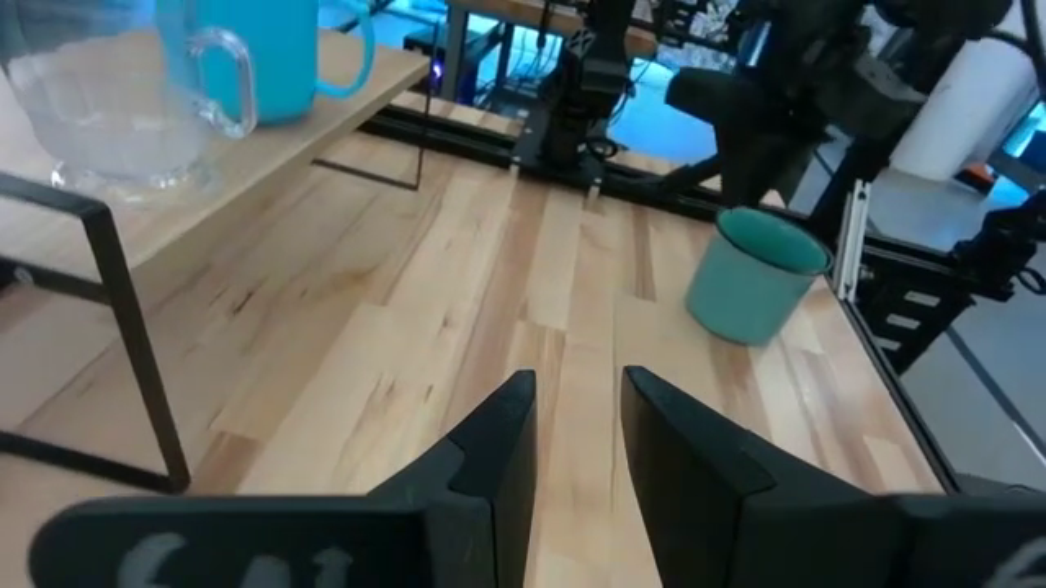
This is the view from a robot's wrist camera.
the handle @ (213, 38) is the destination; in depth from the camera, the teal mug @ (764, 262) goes closer
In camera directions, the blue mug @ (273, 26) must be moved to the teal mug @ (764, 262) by 341 mm right, 117 mm down and 165 mm forward.
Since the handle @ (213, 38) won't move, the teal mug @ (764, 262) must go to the left in the image to meet it.
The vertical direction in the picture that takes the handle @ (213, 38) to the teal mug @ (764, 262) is down.
